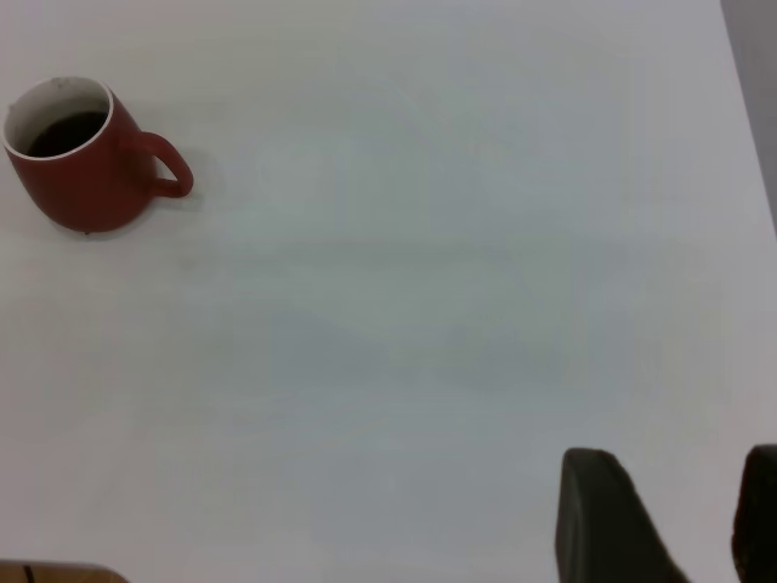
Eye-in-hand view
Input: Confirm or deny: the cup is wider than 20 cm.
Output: no
